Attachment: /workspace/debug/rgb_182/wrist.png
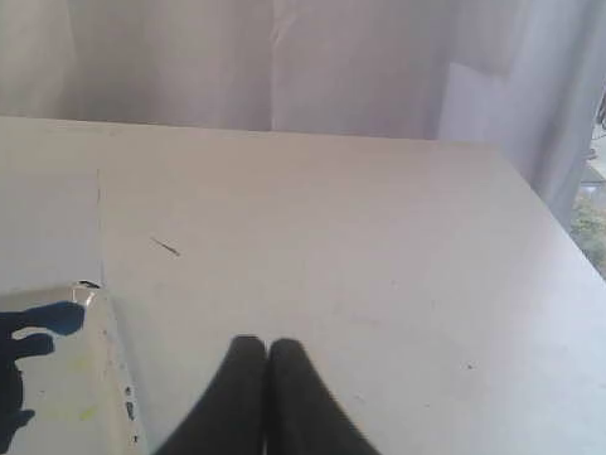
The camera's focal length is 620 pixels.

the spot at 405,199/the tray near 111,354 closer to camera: The tray near 111,354.
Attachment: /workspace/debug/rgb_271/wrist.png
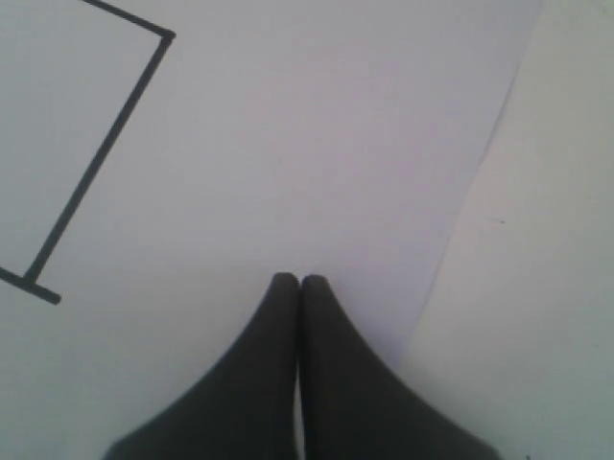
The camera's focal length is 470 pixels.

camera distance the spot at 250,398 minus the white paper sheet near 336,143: -2.9 inches.
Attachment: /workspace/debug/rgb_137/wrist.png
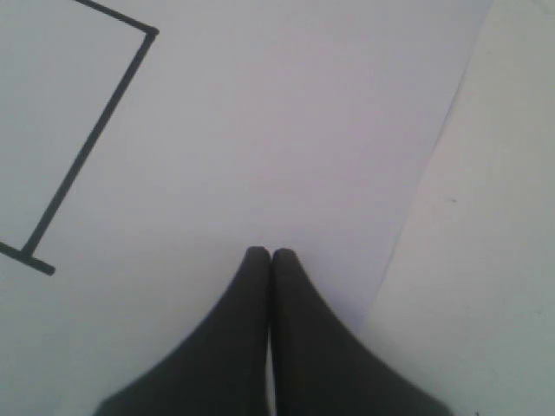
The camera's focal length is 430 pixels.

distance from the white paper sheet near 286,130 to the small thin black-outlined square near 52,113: 3.0 inches.
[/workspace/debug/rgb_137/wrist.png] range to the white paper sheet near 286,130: 5.6 inches.
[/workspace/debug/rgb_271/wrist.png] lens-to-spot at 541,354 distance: 5.1 inches.
